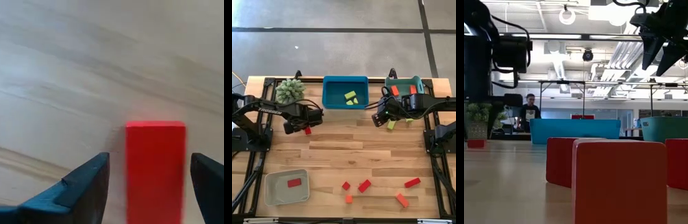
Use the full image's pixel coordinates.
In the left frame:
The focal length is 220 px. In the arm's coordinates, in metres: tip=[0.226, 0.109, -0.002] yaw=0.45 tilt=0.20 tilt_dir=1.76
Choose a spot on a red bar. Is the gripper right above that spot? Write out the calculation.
Red bar: pixel (153, 176)
Going straight down, the gripper lands at: (152, 160)
Offset right in the image ≈ 0.001 m
Offset up in the image ≈ -0.009 m
Image right, in the arm's axes = (cos(yaw), sin(yaw)) = (cos(0.45), sin(0.45)) = (0.900, 0.435)
Image up, in the arm's axes = (-sin(yaw), cos(yaw)) = (-0.435, 0.900)
Move = offset right × image right + offset up × image up = 0.001 × (0.900, 0.435) + (-0.009) × (-0.435, 0.900) = (0.005, -0.008) m
Target = tip + move = (0.226, 0.109) + (0.005, -0.008) = (0.231, 0.101) m
Length of the move = √(0.005² + (-0.008)²) = 0.009 m
Lined up (within 0.02 m)? 0.009 < 0.02, so yes
